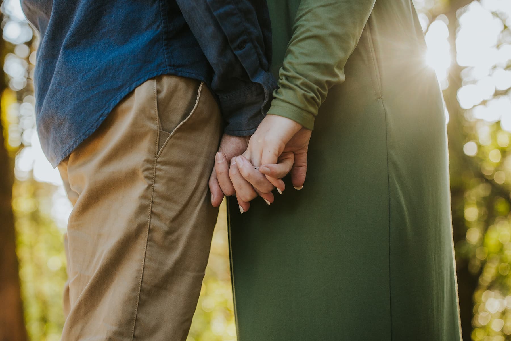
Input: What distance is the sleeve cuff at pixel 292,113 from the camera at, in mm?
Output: 751 millimetres
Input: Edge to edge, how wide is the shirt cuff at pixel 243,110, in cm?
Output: 10.6 centimetres
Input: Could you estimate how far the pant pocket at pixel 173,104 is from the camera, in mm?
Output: 758 millimetres
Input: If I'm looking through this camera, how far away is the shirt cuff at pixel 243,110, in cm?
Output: 81.7 centimetres
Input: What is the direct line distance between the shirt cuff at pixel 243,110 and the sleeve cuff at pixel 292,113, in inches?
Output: 4.2 inches
